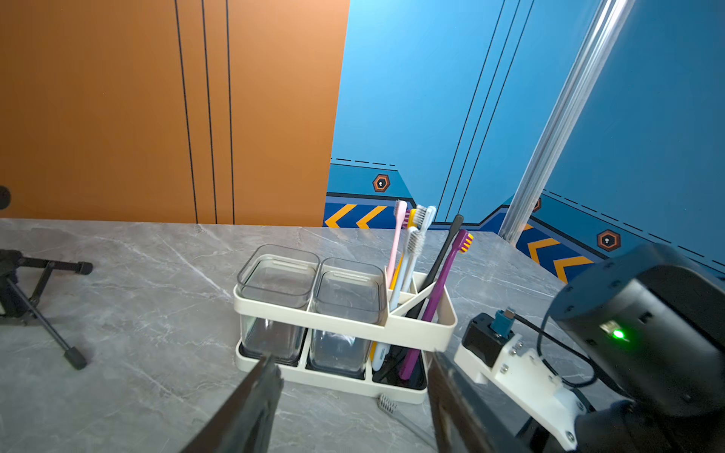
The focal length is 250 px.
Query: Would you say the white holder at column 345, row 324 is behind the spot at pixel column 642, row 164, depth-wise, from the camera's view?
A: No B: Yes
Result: A
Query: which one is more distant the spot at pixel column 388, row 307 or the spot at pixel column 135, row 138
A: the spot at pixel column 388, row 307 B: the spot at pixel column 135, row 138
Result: B
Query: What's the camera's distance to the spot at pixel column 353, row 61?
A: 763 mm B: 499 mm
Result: B
